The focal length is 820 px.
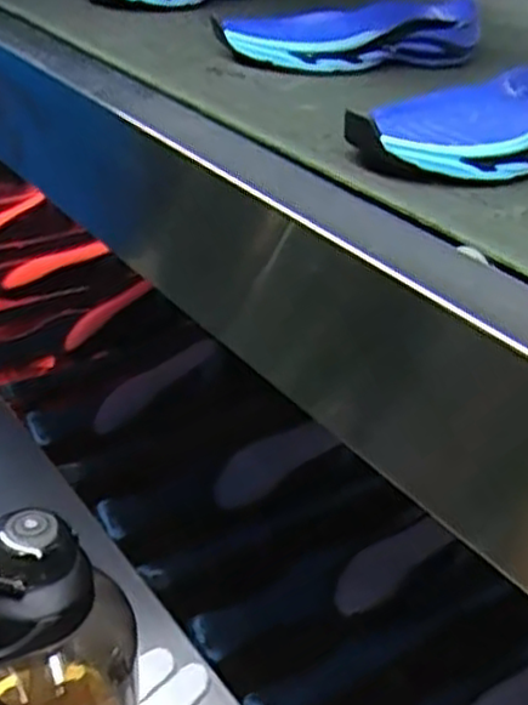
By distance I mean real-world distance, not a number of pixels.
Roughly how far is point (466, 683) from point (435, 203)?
1.442 ft

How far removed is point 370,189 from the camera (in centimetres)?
41.7

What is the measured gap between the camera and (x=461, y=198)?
0.422m

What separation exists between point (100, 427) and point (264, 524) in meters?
0.224

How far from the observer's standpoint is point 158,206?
68.9 cm

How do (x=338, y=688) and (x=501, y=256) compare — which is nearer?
(x=501, y=256)

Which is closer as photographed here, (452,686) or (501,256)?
(501,256)

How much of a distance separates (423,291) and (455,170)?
0.412 ft

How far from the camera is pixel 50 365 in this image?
1.024 metres

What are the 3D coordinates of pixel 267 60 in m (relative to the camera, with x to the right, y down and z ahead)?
(0.003, -0.198, 0.588)

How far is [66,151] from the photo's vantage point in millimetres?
592

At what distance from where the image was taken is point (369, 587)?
2.460ft

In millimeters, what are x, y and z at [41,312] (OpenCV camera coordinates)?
(-286, -49, 1075)

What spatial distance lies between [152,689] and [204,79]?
44.1 cm

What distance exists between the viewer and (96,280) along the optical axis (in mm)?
1110

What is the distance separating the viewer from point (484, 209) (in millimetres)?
413

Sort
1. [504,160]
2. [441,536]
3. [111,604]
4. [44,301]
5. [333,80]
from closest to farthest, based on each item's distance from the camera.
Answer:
[504,160] < [111,604] < [333,80] < [441,536] < [44,301]

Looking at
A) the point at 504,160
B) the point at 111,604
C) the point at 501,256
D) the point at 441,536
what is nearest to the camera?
the point at 501,256

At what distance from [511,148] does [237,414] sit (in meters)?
0.516

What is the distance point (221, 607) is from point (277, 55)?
465 millimetres

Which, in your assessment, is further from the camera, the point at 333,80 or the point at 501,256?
the point at 333,80

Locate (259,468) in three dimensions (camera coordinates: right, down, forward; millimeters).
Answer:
(-5, 123, 854)

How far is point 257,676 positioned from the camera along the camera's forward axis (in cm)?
68.3
